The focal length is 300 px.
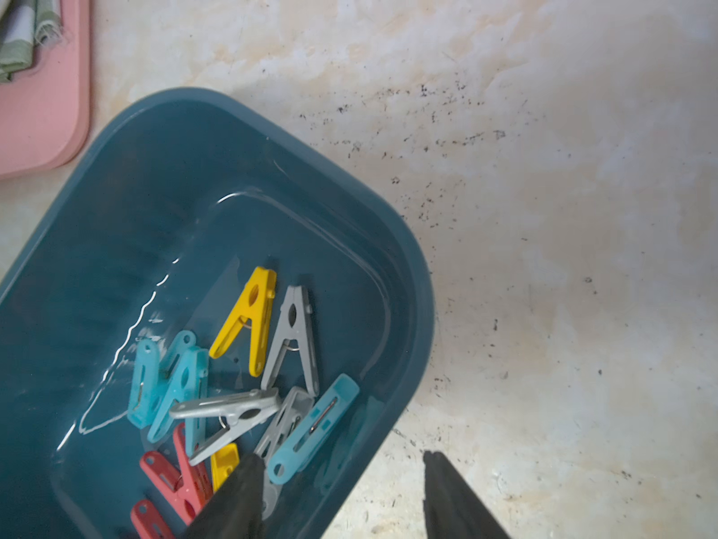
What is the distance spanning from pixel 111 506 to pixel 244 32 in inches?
11.48

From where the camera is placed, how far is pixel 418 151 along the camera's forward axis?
175 millimetres

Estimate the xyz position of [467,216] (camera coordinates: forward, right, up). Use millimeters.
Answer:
(167, 58, 26)

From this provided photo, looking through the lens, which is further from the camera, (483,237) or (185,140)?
(483,237)

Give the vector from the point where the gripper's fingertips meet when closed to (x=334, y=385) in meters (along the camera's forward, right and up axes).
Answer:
(0.063, -0.010, -0.003)

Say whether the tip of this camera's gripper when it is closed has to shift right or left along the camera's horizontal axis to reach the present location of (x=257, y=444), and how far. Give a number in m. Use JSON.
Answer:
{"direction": "left", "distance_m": 0.053}

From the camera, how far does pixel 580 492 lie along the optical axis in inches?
5.65

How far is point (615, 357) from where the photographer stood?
0.149 metres

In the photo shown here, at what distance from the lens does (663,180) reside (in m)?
0.156

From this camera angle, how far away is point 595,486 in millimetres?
143

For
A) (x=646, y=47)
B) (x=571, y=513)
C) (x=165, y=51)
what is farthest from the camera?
(x=165, y=51)

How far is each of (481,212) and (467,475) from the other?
12.6 cm

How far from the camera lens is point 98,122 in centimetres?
20.9

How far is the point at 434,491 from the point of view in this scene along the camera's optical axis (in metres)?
0.082

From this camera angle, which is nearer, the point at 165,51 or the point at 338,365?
the point at 338,365

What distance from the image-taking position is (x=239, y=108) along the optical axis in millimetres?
119

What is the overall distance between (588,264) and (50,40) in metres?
0.377

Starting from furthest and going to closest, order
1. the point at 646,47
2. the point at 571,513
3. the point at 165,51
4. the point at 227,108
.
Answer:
the point at 165,51, the point at 646,47, the point at 571,513, the point at 227,108

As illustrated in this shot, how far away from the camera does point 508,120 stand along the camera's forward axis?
6.70 inches

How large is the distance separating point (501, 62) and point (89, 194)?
218mm

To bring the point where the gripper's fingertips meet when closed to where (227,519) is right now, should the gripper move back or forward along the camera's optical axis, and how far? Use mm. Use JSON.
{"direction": "back", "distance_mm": 30}

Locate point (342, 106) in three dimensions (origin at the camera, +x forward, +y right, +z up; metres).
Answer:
(0.185, -0.011, 0.091)

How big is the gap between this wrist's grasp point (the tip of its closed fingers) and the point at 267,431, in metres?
0.086

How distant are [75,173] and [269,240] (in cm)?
8.9

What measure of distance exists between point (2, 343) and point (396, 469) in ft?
0.661

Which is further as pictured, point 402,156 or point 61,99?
point 61,99

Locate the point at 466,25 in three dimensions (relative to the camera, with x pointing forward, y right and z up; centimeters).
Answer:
(18.0, 6.1, 12.9)
